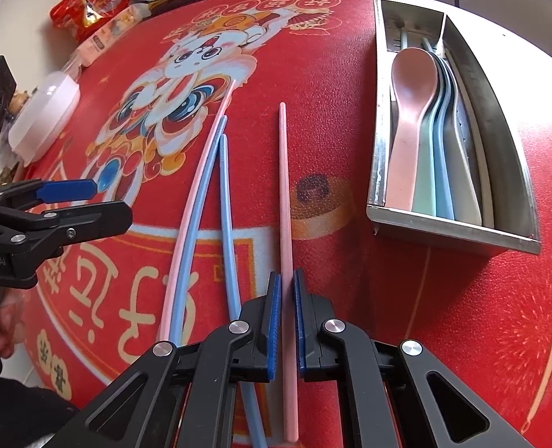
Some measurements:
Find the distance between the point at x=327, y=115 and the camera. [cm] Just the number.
16.3
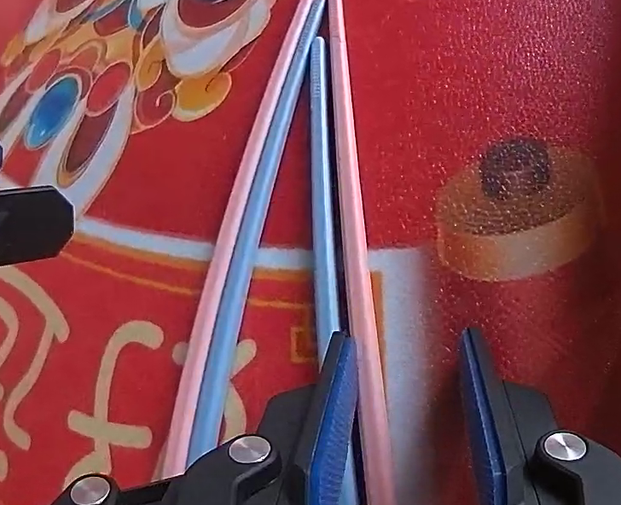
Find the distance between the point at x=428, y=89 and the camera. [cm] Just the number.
15.3
